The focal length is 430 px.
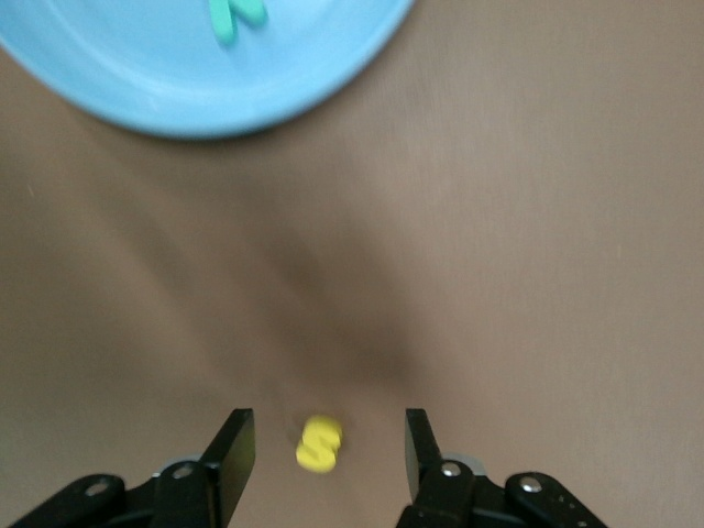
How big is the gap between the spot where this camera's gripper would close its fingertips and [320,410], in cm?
5.6

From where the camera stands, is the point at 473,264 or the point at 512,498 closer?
the point at 512,498

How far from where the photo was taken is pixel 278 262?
20.4 cm

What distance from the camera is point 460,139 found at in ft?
0.62

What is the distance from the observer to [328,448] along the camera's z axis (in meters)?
0.21

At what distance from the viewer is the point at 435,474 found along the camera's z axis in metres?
0.11

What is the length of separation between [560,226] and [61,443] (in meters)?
0.28

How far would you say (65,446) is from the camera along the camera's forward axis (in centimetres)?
23.0

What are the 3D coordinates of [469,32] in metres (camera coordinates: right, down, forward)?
(0.049, -0.101, 0.181)

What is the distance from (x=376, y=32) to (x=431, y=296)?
0.378ft

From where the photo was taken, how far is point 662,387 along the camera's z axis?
0.684 ft

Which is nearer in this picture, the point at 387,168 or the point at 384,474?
the point at 387,168

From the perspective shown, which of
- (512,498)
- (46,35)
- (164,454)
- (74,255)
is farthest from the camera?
(164,454)

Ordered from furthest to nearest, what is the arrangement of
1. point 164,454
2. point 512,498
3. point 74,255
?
point 164,454, point 74,255, point 512,498

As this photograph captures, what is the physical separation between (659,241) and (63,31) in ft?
0.91

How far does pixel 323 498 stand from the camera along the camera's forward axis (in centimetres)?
22.9

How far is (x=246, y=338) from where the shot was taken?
0.698 ft

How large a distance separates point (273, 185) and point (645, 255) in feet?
0.58

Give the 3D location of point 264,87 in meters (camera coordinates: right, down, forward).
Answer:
(-0.037, -0.075, 0.175)

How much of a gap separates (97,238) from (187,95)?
3.31 inches

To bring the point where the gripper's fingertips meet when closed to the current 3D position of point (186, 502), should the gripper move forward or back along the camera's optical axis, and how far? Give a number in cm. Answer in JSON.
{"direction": "back", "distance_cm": 6.9}

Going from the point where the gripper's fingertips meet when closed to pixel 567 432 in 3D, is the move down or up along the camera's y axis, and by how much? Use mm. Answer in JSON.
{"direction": "down", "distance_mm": 21}

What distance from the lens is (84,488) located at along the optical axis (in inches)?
4.06

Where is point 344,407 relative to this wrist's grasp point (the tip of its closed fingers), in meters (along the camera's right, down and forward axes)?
(0.005, 0.009, 0.054)

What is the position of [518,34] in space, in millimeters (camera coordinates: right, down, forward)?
(70, -100, 180)

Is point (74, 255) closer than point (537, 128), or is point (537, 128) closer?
point (537, 128)

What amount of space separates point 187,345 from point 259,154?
0.335ft
